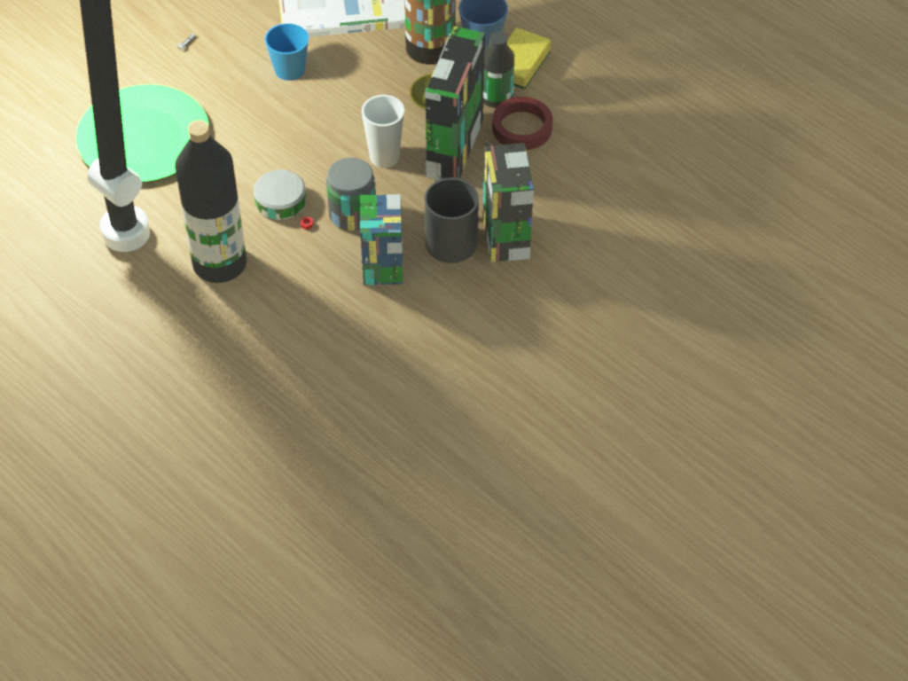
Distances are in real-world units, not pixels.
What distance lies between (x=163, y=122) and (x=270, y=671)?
41.28 inches

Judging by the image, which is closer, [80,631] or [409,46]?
[80,631]

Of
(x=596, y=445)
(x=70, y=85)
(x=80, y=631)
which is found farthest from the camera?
(x=70, y=85)

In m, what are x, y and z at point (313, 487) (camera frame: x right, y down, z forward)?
(-0.206, 0.215, 2.655)

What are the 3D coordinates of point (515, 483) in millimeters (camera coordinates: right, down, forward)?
(90, 210, 2660)

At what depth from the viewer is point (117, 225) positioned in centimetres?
288.7

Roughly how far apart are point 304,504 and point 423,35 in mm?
917

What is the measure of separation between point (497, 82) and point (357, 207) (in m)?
0.36

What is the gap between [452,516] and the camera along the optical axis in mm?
2626

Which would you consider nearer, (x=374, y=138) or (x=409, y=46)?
(x=374, y=138)

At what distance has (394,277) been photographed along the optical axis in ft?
9.41

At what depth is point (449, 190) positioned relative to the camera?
9.480 ft

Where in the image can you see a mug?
[451,220]

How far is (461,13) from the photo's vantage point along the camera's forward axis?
3123 mm

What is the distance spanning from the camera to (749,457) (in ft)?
8.82

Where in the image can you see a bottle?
(210, 207)

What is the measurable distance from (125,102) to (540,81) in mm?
715

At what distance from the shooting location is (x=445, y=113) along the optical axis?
9.442 feet

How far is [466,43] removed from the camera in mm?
2916
